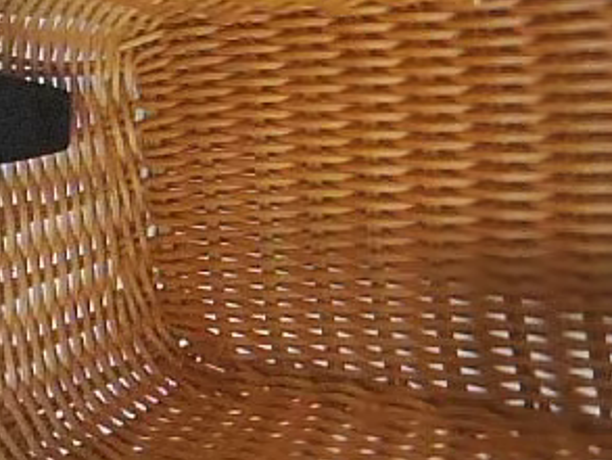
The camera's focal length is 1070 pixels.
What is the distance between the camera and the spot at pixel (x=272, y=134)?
371 mm.
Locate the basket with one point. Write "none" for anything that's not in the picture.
(x=422, y=241)
